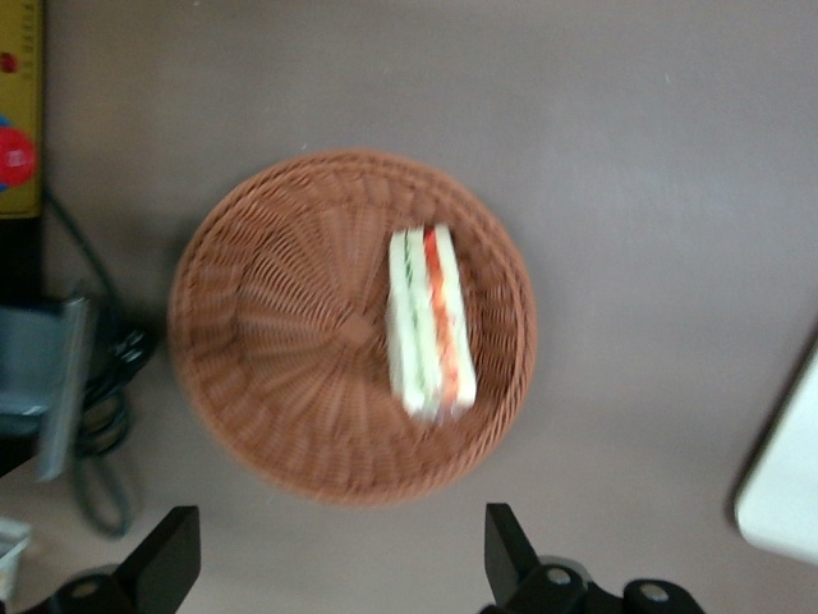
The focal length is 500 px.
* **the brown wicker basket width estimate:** 28.9 cm
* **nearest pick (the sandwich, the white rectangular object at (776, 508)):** the sandwich
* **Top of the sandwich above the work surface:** 12.1 cm
